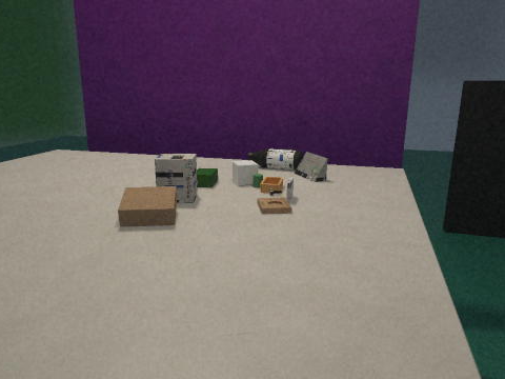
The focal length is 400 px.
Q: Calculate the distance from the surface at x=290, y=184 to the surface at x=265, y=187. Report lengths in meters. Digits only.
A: 0.086
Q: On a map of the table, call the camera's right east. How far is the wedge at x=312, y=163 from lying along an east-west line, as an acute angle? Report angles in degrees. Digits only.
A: 69
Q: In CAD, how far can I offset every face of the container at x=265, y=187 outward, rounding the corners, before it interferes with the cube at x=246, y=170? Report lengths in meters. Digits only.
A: 0.017
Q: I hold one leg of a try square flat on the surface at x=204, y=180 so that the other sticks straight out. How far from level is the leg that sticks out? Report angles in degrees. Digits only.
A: 1
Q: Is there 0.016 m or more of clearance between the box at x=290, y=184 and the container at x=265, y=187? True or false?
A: true
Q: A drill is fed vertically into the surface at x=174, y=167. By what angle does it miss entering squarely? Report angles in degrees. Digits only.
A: 90
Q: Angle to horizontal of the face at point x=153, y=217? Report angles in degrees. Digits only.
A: 78
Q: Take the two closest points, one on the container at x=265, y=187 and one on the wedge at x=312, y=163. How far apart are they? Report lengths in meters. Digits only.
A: 0.087
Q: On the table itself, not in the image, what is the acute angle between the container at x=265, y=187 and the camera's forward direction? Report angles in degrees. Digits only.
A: 11
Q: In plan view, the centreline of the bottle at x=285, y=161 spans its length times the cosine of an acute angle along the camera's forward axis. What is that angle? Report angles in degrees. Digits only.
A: 71
